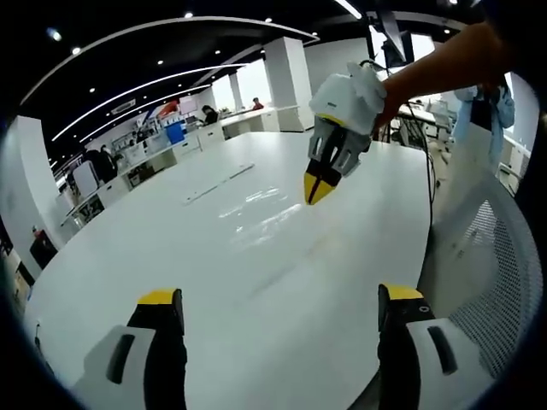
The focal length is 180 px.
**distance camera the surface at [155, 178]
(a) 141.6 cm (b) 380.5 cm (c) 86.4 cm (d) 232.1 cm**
c

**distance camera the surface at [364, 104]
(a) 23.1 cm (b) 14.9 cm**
b

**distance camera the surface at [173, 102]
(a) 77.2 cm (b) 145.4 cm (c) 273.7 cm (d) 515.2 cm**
d

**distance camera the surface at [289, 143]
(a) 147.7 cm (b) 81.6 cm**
b

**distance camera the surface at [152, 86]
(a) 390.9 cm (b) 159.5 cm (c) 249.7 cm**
a

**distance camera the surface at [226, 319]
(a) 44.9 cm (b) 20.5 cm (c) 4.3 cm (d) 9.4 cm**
b

